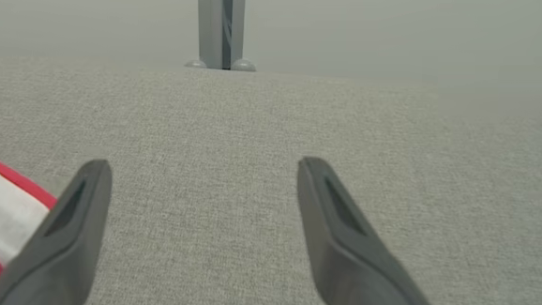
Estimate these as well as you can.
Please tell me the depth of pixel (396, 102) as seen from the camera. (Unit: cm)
37.4 cm
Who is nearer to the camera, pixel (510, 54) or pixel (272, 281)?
pixel (272, 281)
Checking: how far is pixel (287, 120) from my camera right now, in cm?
33.5 cm
